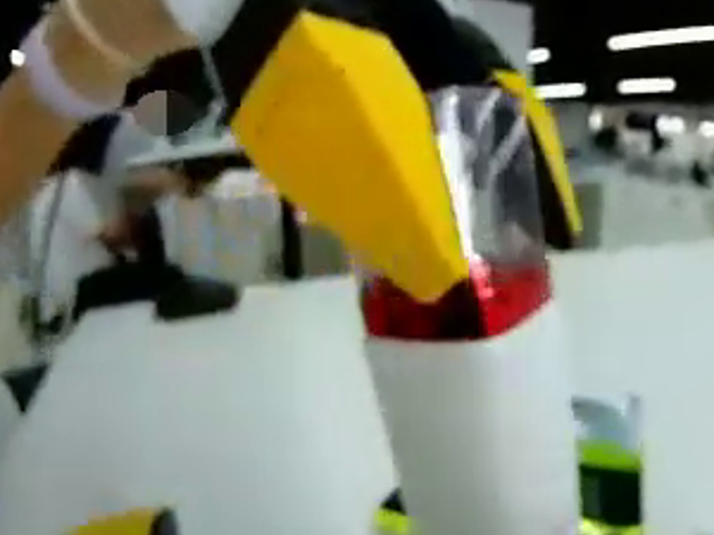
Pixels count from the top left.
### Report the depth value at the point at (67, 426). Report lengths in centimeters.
29.8 cm.

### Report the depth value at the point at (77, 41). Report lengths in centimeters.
15.4 cm.

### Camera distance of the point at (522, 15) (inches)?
173.2 in.

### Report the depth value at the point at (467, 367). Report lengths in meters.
0.083 m.

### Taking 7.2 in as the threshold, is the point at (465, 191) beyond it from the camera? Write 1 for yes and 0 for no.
0

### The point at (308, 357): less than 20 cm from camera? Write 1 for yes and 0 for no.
0

